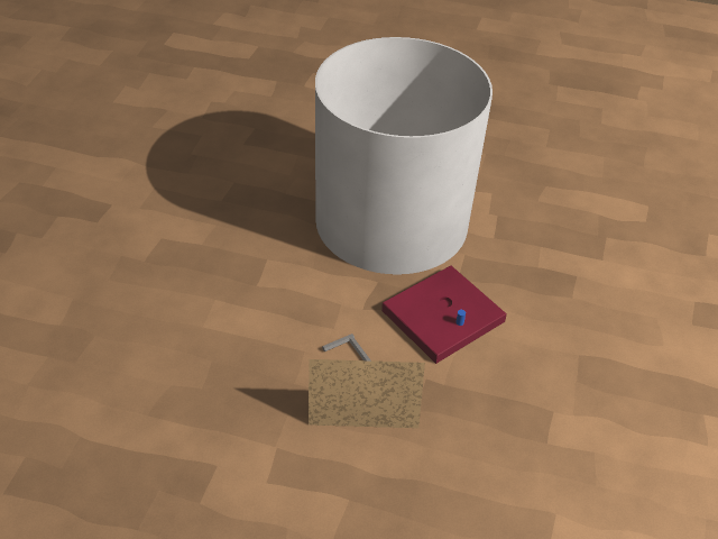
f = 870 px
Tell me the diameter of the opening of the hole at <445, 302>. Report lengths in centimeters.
~1.0 centimeters
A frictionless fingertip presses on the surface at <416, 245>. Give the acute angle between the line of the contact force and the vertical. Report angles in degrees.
~90°
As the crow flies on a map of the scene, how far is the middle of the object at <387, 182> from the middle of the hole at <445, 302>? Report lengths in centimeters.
~9.9 centimeters
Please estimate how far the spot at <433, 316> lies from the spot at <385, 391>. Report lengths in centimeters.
~8.8 centimeters
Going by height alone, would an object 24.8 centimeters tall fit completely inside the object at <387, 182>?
No
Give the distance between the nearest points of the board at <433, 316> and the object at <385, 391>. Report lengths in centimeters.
~4.0 centimeters
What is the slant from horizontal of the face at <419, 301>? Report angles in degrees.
~0°
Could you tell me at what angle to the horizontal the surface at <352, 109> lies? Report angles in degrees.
~90°
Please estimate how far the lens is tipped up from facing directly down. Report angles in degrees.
~45°
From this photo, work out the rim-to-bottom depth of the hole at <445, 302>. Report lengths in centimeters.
~0.3 centimeters
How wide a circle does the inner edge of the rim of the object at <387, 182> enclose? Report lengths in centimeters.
~11.7 centimeters
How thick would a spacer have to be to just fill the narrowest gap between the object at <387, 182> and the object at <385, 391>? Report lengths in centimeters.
~12.0 centimeters
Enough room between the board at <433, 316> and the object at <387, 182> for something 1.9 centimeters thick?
No
